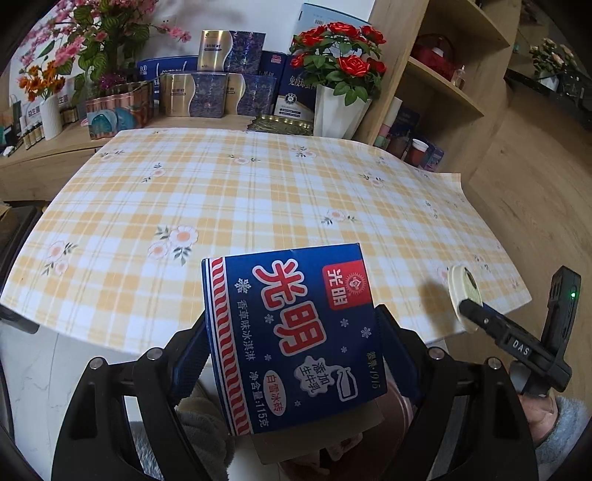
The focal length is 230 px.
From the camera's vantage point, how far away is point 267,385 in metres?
0.080

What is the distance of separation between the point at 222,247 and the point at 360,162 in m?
0.470

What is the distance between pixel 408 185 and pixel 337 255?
0.575m

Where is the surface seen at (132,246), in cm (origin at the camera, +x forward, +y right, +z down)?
(23.7, -20.7, 0.1)

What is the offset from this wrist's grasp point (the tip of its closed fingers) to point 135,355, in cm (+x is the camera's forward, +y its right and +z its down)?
(2.9, -15.2, 7.0)

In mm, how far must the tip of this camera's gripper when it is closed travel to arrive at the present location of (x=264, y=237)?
183

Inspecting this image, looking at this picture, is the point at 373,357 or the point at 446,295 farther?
the point at 446,295

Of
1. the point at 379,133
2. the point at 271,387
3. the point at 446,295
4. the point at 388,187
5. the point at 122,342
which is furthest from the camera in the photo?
the point at 379,133

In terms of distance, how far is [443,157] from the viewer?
77.7 cm

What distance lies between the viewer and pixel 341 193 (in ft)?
1.417

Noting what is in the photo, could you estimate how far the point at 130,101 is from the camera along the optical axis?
0.430 m

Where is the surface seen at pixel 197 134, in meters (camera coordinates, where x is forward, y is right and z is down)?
(0.483, -0.241, -0.278)

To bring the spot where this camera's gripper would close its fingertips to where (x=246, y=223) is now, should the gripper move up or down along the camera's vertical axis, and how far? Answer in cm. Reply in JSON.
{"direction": "up", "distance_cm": 6.7}

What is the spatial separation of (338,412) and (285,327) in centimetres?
4.7

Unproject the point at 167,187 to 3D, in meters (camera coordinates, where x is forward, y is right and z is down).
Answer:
(0.328, -0.211, -0.098)

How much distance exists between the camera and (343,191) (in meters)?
0.437

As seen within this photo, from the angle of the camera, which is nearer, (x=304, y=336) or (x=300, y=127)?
(x=304, y=336)

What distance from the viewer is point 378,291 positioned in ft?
0.944

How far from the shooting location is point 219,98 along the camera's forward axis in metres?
0.620

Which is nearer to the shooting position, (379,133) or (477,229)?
(477,229)

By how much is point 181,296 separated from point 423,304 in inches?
12.61

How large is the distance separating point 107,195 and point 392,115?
0.788 meters

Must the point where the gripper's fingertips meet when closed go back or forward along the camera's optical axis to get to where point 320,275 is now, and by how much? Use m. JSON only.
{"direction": "back", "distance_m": 0.026}

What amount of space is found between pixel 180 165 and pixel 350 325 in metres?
0.416

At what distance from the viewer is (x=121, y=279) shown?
20.5 cm

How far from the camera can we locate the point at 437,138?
2.592 feet

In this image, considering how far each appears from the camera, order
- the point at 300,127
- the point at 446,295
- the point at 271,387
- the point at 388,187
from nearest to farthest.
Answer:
the point at 271,387, the point at 446,295, the point at 388,187, the point at 300,127
